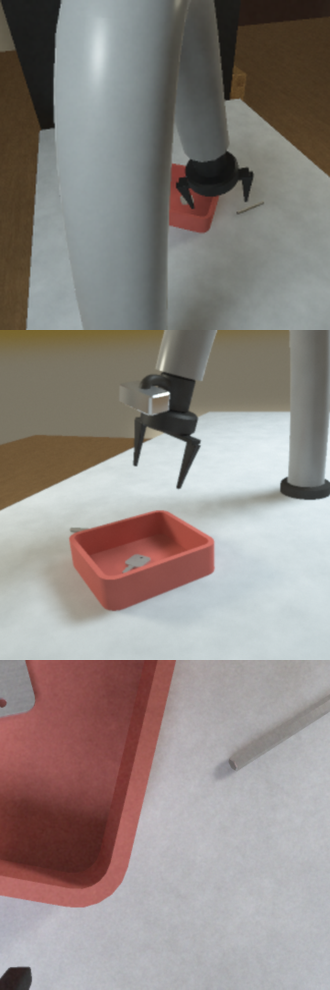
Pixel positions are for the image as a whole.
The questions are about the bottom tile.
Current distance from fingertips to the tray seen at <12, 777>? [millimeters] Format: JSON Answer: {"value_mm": 112}
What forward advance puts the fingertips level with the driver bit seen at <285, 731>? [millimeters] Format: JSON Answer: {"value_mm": 105}
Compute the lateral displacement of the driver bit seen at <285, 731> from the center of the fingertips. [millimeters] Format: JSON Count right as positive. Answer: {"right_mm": 54}
